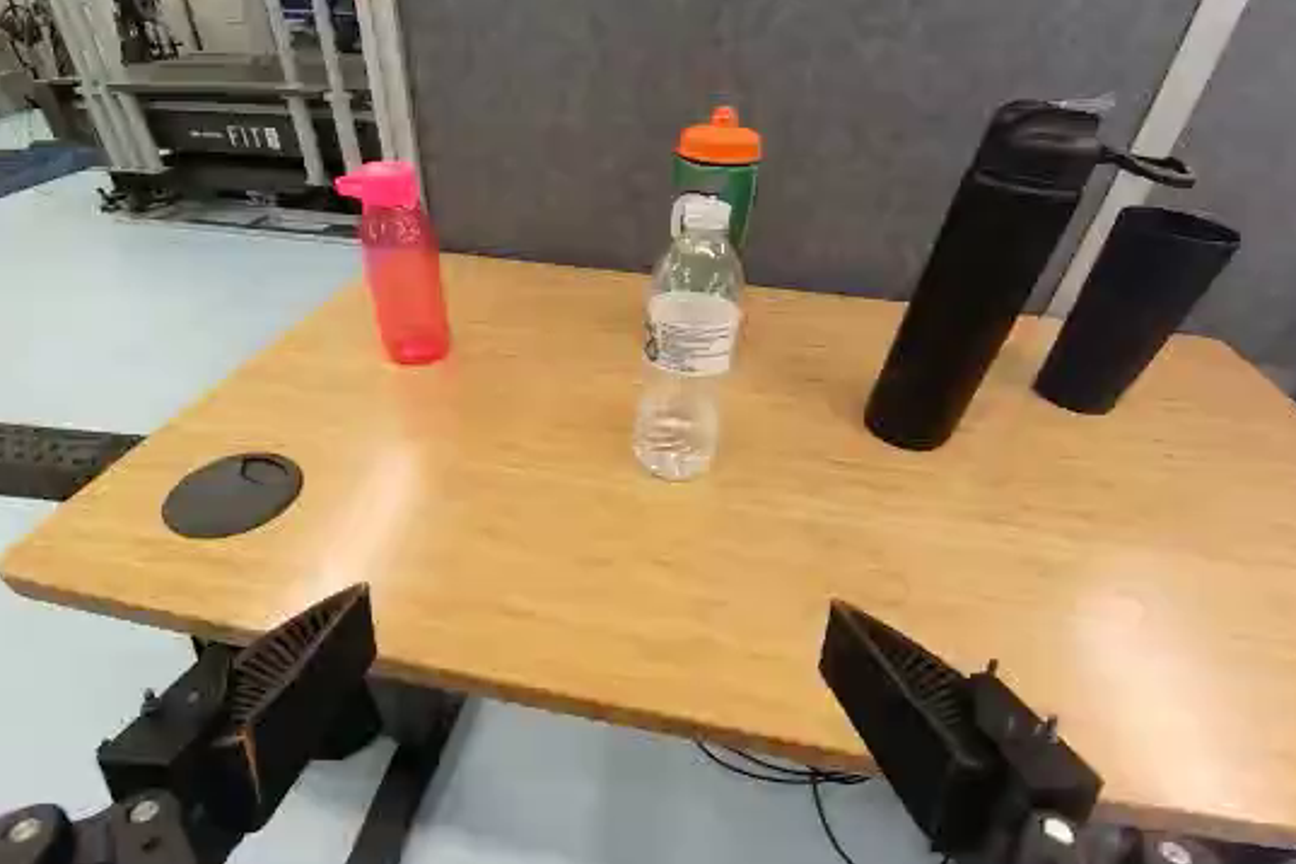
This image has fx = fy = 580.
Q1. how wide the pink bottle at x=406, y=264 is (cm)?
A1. ~7.0cm.

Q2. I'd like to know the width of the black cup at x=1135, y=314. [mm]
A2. ~83mm.

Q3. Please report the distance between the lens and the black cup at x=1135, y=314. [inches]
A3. ~19.0in.

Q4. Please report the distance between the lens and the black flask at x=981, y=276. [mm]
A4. ~406mm.

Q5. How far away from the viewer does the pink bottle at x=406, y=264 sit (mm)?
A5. ~520mm.

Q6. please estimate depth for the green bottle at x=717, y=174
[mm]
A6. ~478mm.

